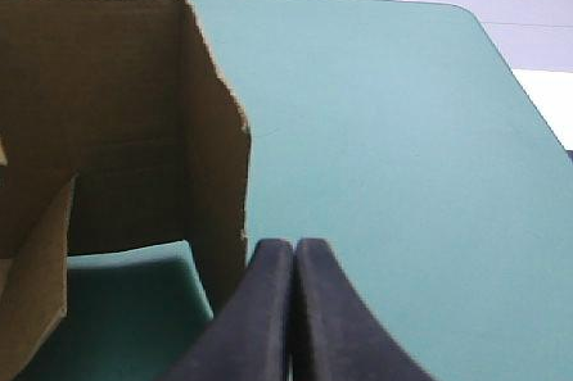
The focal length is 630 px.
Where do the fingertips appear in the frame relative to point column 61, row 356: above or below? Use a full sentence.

In the frame, the fingertips are above point column 61, row 356.

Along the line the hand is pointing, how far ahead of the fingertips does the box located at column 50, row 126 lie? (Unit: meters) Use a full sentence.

Looking down the gripper's axis, the fingertips are behind the box located at column 50, row 126 by 0.213 meters.

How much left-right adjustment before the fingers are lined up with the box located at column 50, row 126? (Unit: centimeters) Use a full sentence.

Compared with the fingertips, the box located at column 50, row 126 sits off to the side by 12.7 centimeters left.

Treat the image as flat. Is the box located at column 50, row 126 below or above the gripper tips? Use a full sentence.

In the image, the box located at column 50, row 126 is above the gripper tips.

